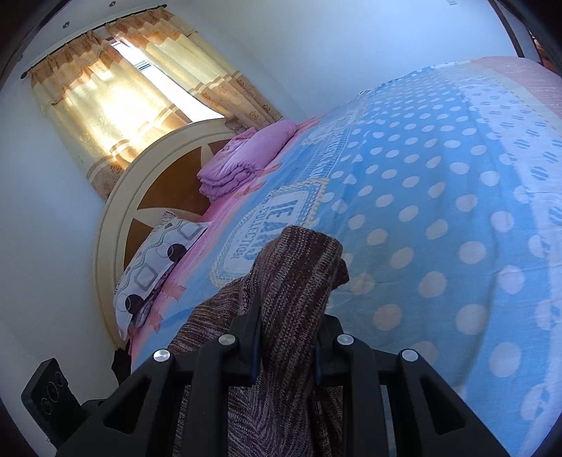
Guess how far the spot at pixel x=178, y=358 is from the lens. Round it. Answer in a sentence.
The spot at pixel x=178, y=358 has a depth from the camera of 7cm.

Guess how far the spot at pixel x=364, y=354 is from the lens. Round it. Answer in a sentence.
The spot at pixel x=364, y=354 has a depth from the camera of 7cm.

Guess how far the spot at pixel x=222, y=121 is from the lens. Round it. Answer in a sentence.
The spot at pixel x=222, y=121 has a depth from the camera of 134cm.

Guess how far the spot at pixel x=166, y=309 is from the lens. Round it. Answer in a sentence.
The spot at pixel x=166, y=309 has a depth from the camera of 56cm.

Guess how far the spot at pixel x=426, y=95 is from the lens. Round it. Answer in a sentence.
The spot at pixel x=426, y=95 has a depth from the camera of 44cm.

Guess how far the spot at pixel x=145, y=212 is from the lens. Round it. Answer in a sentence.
The spot at pixel x=145, y=212 has a depth from the camera of 101cm.

